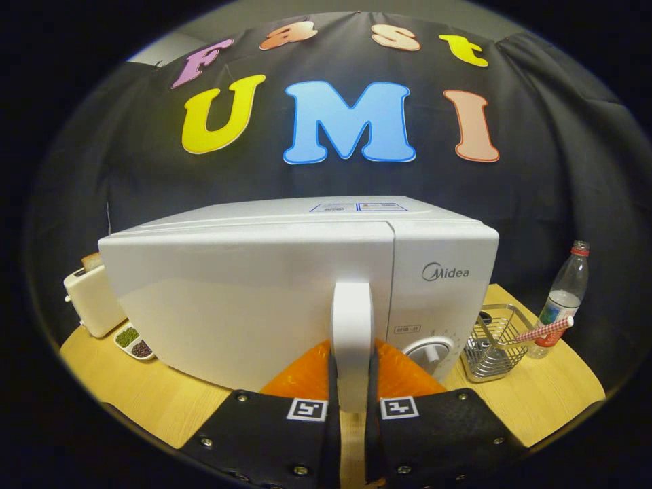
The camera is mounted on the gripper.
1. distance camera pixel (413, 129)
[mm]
475 millimeters
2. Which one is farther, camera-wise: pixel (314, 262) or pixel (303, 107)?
Pixel (303, 107)
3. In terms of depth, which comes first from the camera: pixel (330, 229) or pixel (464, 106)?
Pixel (330, 229)
